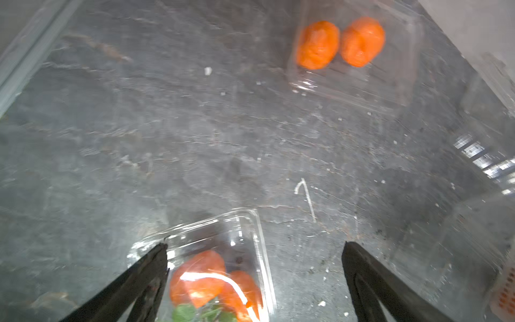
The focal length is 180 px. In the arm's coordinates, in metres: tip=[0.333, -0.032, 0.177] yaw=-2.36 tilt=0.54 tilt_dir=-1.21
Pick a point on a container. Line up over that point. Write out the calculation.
Container: at (229, 234)
Going straight down, the gripper lands at: (228, 195)
Gap right in the image ~ 0.002 m
Gap up in the image ~ -0.052 m
Image right, in the arm's axes = (cos(yaw), sin(yaw)) = (cos(-2.36), sin(-2.36)) = (-0.710, -0.704)
Image up, in the arm's axes = (-sin(yaw), cos(yaw)) = (0.704, -0.710)
Move = gap right * image right + gap up * image up = 0.002 * (-0.710, -0.704) + (-0.052) * (0.704, -0.710) = (-0.038, 0.036) m
Target = tip + move = (0.333, -0.032) + (-0.038, 0.036) = (0.295, 0.004) m
Length of the move = sqrt((-0.038)**2 + 0.036**2) = 0.052 m
Already lined up (within 0.02 m)? 0.052 >= 0.02, so no
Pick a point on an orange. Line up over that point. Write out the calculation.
Orange: at (317, 49)
Going straight down, the gripper lands at: (228, 195)
Gap right in the image ~ 0.105 m
Gap up in the image ~ 0.176 m
Image right, in the arm's axes = (cos(yaw), sin(yaw)) = (cos(-2.36), sin(-2.36)) = (-0.710, -0.704)
Image up, in the arm's axes = (-sin(yaw), cos(yaw)) = (0.704, -0.710)
Move = gap right * image right + gap up * image up = 0.105 * (-0.710, -0.704) + 0.176 * (0.704, -0.710) = (0.049, -0.199) m
Target = tip + move = (0.333, -0.032) + (0.049, -0.199) = (0.382, -0.231) m
Length of the move = sqrt(0.049**2 + (-0.199)**2) = 0.205 m
Already lined up (within 0.02 m)? 0.205 >= 0.02, so no
